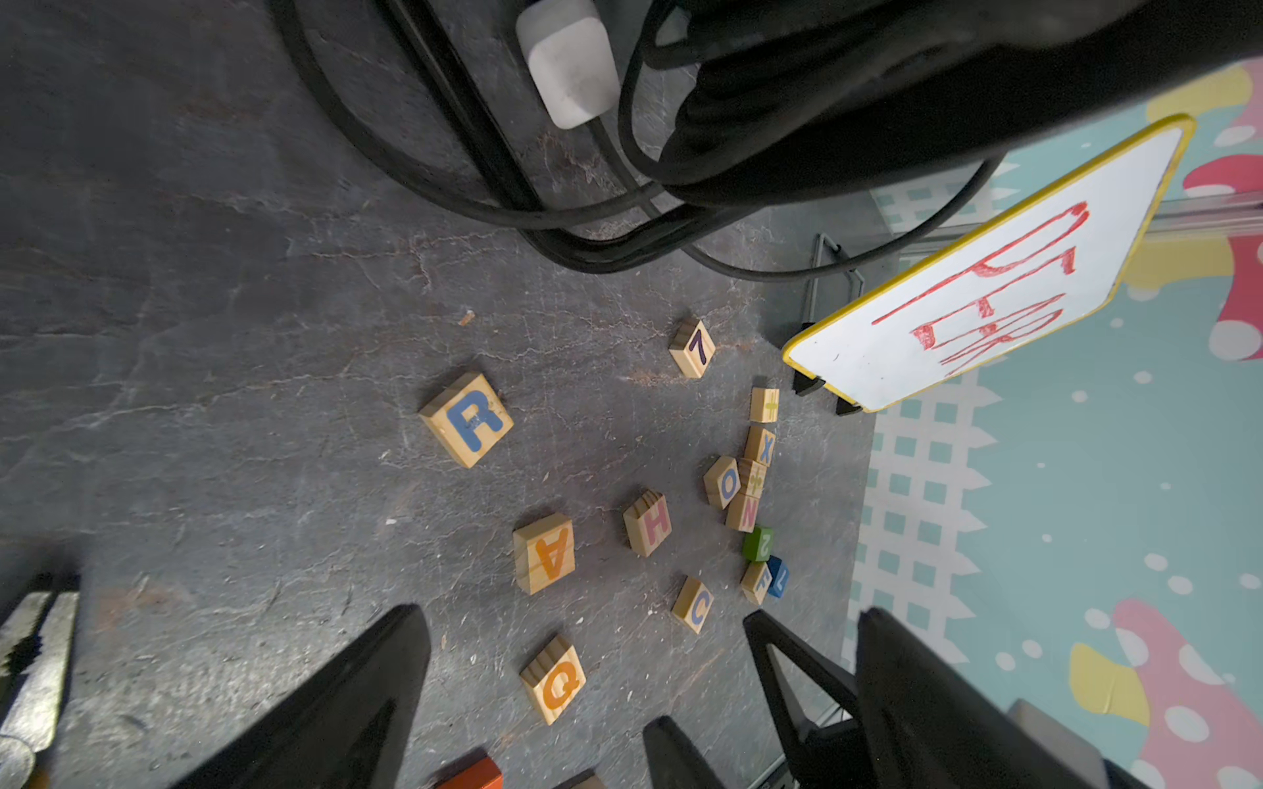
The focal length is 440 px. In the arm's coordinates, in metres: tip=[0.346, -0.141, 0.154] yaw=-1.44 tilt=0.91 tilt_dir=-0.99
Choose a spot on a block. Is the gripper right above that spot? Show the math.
Block: pixel (467, 417)
Where the gripper would land: (385, 484)
Error right in the image ≈ 0.029 m
Error up in the image ≈ 0.024 m
Image right, in the arm's axes = (cos(yaw), sin(yaw)) = (cos(-1.44), sin(-1.44)) = (0.130, -0.991)
Image up, in the arm's axes = (-sin(yaw), cos(yaw)) = (0.991, 0.130)
Move = error right × image right + error up × image up = 0.029 × (0.130, -0.991) + 0.024 × (0.991, 0.130) = (0.028, -0.026) m
Target = tip + move = (0.346, -0.141) + (0.028, -0.026) = (0.374, -0.167) m
Length of the move = √(0.028² + (-0.026)²) = 0.038 m
Lined up (within 0.02 m)? 0.038 ≥ 0.02, so no
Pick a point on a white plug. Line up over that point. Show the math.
White plug: pixel (563, 37)
Where the gripper would land: (385, 484)
Error right in the image ≈ 0.064 m
Error up in the image ≈ 0.175 m
Image right, in the arm's axes = (cos(yaw), sin(yaw)) = (cos(-1.44), sin(-1.44)) = (0.130, -0.991)
Image up, in the arm's axes = (-sin(yaw), cos(yaw)) = (0.991, 0.130)
Move = error right × image right + error up × image up = 0.064 × (0.130, -0.991) + 0.175 × (0.991, 0.130) = (0.182, -0.041) m
Target = tip + move = (0.346, -0.141) + (0.182, -0.041) = (0.528, -0.182) m
Length of the move = √(0.182² + (-0.041)²) = 0.187 m
Lined up to begin with (within 0.02 m)? 0.187 ≥ 0.02, so no
